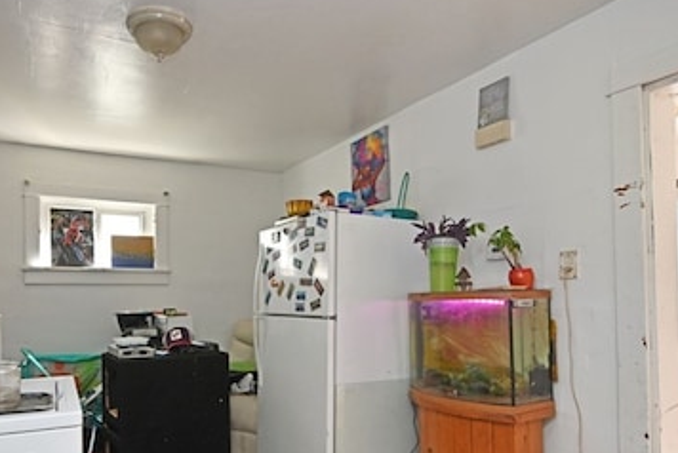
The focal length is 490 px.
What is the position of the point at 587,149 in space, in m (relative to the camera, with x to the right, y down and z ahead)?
(0.99, -0.29, 2.28)

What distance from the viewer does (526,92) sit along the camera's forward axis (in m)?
2.54

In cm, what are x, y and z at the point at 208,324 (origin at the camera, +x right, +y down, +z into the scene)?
(-113, 85, 396)

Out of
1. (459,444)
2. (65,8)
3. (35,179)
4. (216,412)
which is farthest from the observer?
(35,179)

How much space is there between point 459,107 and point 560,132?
619 mm

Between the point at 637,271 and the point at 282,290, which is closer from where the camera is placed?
the point at 637,271

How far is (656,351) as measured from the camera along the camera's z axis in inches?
78.8

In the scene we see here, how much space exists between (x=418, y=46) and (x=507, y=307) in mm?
1248

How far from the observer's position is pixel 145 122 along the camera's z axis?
3085mm

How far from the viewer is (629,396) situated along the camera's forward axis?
79.4 inches

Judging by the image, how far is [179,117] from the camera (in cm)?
303

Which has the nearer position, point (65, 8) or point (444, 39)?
point (65, 8)

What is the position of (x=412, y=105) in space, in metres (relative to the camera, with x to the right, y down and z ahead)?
(0.40, -0.70, 3.16)

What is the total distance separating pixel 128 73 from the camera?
2.42 meters

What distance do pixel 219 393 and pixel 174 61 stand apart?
186cm

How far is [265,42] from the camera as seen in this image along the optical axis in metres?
2.27

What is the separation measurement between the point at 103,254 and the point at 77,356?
88 cm

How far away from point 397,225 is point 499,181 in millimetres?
528

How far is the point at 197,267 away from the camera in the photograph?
3.95 m

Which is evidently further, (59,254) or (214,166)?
(214,166)

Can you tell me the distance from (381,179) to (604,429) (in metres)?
1.87

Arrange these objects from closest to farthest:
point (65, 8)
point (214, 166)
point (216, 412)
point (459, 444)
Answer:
point (65, 8)
point (459, 444)
point (216, 412)
point (214, 166)

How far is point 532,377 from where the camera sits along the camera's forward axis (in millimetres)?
2234
